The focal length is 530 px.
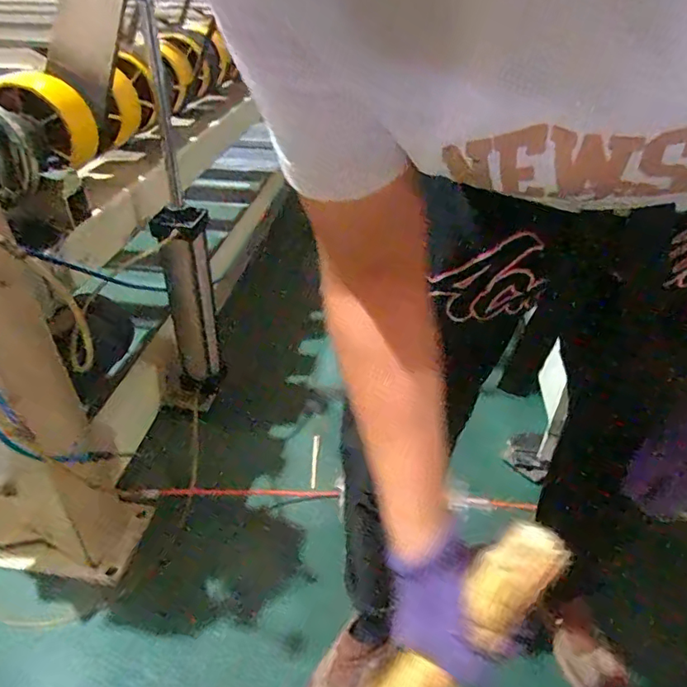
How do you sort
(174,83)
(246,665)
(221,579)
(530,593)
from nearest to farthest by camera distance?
(530,593)
(246,665)
(221,579)
(174,83)

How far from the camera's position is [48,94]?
0.887 m

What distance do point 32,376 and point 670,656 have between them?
1.147 meters

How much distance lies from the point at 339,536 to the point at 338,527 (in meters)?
0.020

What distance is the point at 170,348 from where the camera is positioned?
1.333 metres

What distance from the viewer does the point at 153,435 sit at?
1247 mm

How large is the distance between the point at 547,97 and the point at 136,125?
1044 millimetres

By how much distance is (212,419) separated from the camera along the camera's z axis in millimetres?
1326

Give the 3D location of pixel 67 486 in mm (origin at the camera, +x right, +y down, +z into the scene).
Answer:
(-571, 296, 1089)

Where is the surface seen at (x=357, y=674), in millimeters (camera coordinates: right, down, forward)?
(22, 526, 837)

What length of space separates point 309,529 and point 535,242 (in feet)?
2.830

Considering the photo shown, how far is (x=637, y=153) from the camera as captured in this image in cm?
23.0

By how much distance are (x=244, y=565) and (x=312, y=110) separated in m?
1.000

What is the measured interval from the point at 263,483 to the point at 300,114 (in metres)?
1.071

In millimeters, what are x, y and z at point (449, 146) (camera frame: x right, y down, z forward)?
(55, -102, 272)

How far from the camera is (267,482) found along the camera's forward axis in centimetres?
124.0

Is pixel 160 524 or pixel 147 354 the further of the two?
pixel 147 354

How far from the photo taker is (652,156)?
231mm

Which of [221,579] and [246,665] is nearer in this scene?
[246,665]

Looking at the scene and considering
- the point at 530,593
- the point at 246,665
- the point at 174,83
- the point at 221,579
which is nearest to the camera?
the point at 530,593

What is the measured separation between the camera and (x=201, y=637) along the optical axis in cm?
97.5

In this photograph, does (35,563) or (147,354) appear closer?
(35,563)

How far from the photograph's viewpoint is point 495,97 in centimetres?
23.4
